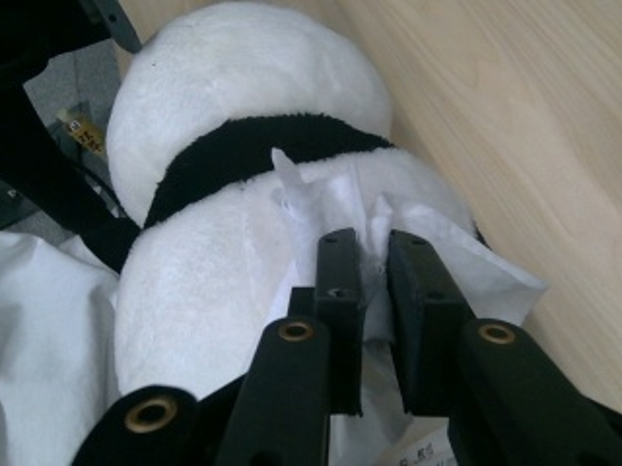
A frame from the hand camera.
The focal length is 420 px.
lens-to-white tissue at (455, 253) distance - 11 cm.
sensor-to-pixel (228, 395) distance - 6 cm.
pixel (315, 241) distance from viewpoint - 10 cm.
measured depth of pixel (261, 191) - 15 cm.
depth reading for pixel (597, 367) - 19 cm.
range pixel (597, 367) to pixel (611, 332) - 2 cm.
